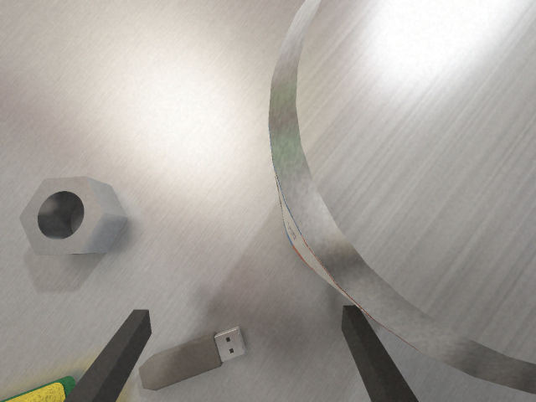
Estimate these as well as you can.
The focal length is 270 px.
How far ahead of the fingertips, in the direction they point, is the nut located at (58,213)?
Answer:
48 mm
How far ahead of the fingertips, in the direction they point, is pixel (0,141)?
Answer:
82 mm
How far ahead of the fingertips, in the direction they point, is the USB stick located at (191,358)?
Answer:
12 mm
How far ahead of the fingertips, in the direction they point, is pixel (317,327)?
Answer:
18 mm
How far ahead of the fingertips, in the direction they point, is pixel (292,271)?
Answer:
31 mm
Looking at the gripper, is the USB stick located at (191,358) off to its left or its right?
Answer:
Left
